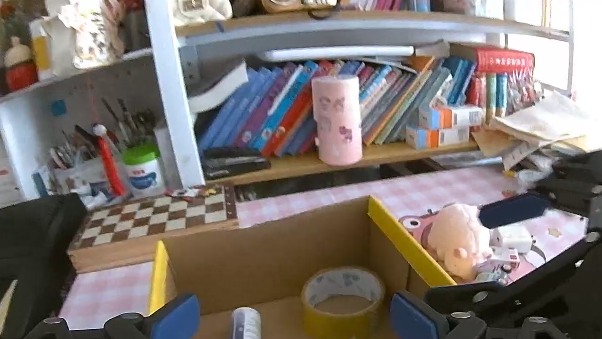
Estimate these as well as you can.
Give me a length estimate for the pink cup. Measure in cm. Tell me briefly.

16.4 centimeters.

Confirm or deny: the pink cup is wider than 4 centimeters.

yes

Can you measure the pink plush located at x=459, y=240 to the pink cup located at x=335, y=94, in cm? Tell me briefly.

About 33.6 centimeters.

